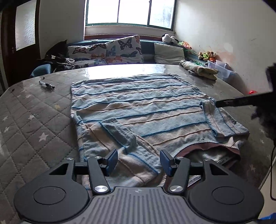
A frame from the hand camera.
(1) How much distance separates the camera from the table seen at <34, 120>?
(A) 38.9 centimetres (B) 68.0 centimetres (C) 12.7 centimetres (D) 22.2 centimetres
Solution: D
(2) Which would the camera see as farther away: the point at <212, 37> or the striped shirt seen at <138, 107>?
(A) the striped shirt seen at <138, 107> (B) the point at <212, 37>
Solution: B
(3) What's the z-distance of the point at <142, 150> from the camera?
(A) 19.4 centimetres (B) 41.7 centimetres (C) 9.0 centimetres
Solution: A
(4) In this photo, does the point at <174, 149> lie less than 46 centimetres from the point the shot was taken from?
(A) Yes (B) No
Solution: A
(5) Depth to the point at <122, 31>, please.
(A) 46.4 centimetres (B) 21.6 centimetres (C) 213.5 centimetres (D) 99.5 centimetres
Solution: C
